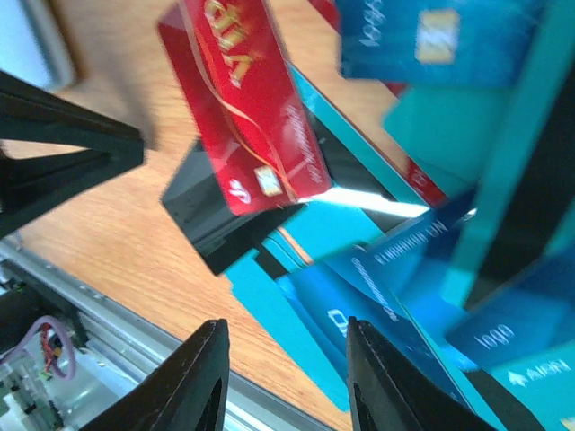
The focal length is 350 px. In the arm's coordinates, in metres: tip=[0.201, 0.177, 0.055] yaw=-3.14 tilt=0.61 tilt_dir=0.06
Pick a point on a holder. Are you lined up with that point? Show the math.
Holder: at (37, 41)
Spot straight below the gripper: (360, 258)
Error right in the image ~ -0.193 m
Error up in the image ~ 0.069 m
Image right, in the arm's axes = (cos(yaw), sin(yaw)) = (cos(-3.14), sin(-3.14)) = (-1.000, -0.002)
Image up, in the arm's axes = (-sin(yaw), cos(yaw)) = (0.002, -1.000)
Move = error right * image right + error up * image up = -0.193 * (-1.000, -0.002) + 0.069 * (0.002, -1.000) = (0.193, -0.069) m
Target = tip + move = (0.201, 0.177) + (0.193, -0.069) = (0.394, 0.108) m
Distance to move = sqrt(0.193**2 + (-0.069)**2) = 0.205 m
Lined up (within 0.02 m)? 0.205 >= 0.02, so no
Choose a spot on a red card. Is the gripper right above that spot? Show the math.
Red card: at (248, 109)
Spot straight below the gripper: (360, 258)
Error right in the image ~ -0.050 m
Error up in the image ~ 0.047 m
Image right, in the arm's axes = (cos(yaw), sin(yaw)) = (cos(-3.14), sin(-3.14)) = (-1.000, -0.002)
Image up, in the arm's axes = (-sin(yaw), cos(yaw)) = (0.002, -1.000)
Move = error right * image right + error up * image up = -0.050 * (-1.000, -0.002) + 0.047 * (0.002, -1.000) = (0.050, -0.047) m
Target = tip + move = (0.201, 0.177) + (0.050, -0.047) = (0.251, 0.130) m
Distance to move = sqrt(0.050**2 + (-0.047)**2) = 0.069 m
Lined up (within 0.02 m)? 0.069 >= 0.02, so no
